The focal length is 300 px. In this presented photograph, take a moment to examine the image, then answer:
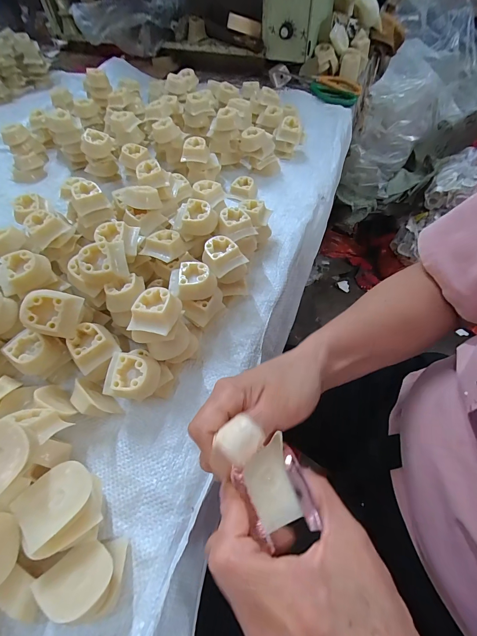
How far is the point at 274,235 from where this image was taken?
0.41 m

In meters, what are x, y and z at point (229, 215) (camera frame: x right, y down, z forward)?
(-0.011, -0.120, 0.354)

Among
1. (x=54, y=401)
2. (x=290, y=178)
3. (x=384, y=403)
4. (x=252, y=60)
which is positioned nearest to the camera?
(x=54, y=401)

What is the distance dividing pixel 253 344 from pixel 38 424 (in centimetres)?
19.8

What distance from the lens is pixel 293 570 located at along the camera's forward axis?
0.14m

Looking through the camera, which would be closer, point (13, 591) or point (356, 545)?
point (356, 545)

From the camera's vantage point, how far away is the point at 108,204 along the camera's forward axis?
0.36m

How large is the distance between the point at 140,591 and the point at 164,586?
16 mm

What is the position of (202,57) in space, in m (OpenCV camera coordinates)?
(-0.087, -0.627, 0.731)

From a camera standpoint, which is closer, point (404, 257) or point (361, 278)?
point (404, 257)

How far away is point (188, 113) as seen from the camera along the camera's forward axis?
0.49 m

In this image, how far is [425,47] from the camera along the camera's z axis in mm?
1035

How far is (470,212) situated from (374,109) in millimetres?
980

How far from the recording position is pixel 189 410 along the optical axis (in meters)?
0.28

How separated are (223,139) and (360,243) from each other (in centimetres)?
100.4

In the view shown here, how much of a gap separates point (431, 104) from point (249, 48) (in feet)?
2.60

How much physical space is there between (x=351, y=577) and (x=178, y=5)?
3.333ft

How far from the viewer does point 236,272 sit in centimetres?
32.7

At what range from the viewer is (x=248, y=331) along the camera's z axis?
0.33 m

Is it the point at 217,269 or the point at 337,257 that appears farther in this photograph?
the point at 337,257

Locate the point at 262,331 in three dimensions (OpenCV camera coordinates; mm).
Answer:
(27, 15, 336)

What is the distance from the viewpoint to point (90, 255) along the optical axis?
29.0 cm

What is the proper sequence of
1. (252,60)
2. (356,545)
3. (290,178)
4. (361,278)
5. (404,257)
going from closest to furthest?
(356,545) < (290,178) < (252,60) < (404,257) < (361,278)
